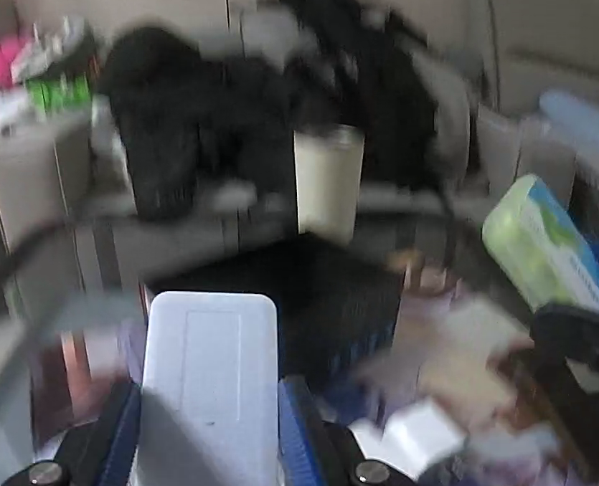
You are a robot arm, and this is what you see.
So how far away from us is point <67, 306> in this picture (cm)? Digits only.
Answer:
41.0
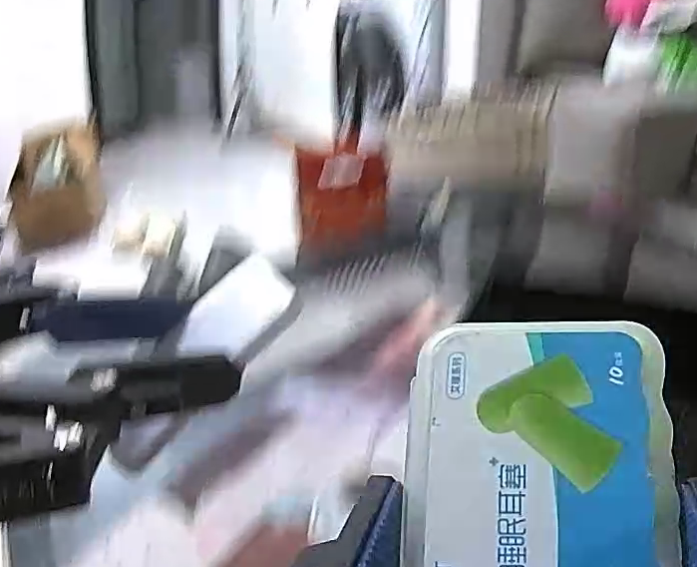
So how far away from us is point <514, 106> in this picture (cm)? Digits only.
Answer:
142.8
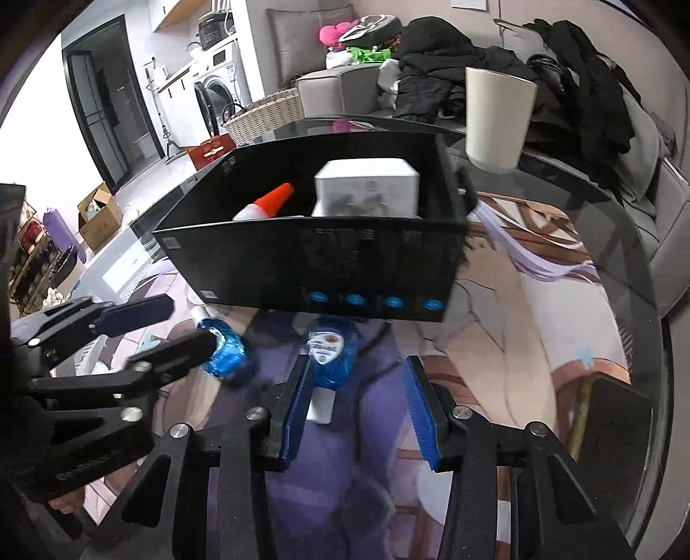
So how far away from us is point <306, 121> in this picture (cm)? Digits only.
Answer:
48.7
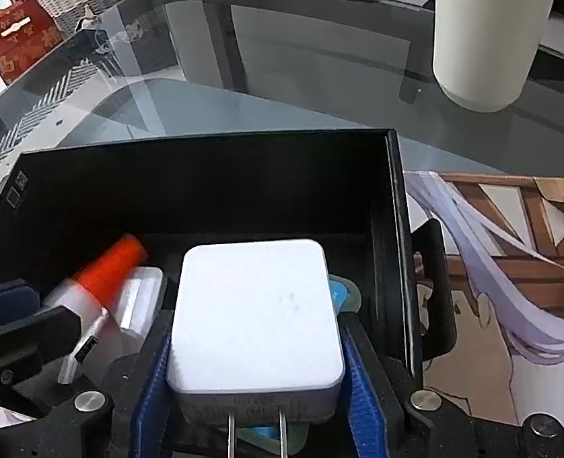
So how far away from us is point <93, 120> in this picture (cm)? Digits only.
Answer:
30.8
